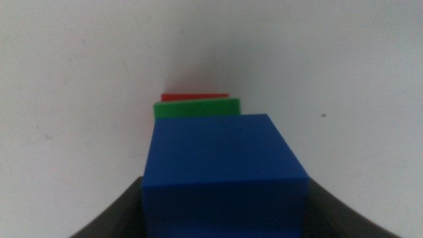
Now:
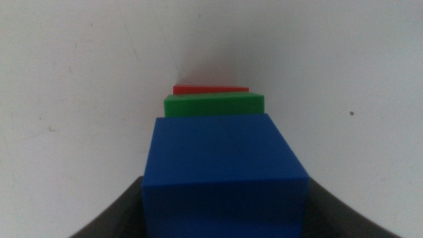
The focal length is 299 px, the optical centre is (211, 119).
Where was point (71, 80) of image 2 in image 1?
[66, 92]
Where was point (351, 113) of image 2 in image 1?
[323, 115]
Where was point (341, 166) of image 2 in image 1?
[316, 164]
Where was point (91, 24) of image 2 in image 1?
[84, 41]
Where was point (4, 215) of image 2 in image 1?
[4, 220]
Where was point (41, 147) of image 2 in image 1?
[39, 155]
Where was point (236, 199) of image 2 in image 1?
moved
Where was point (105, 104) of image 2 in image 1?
[98, 113]
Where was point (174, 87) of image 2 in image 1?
[162, 95]
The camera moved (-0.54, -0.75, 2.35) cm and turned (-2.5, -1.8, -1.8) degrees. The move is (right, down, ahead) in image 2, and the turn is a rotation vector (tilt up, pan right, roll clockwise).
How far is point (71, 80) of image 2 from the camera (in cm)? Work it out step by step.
In image 1: (66, 92)
Lens distortion: small
Without the rotation = (66, 92) rotated by (2.5, 1.8, 1.8) degrees = (78, 75)
Shift in x = 78 − 71 = 7 px, too small to triangulate
Estimated depth ≈ 23.2 cm
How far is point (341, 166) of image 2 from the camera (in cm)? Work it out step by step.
In image 1: (316, 164)
Lens distortion: small
Without the rotation = (316, 164) rotated by (2.5, 1.8, 1.8) degrees = (325, 155)
Shift in x = 325 − 341 = -16 px
Pixels from centre = 325 − 211 = 114 px
Depth = (focal length × move right − pixels from centre × move ahead) ÷ shift = (299 × (-0.54) − 114 × 2.35) ÷ (-16) = (-161.46 − 267.9) ÷ (-16) = -429.36 ÷ (-16) = 26.8 cm
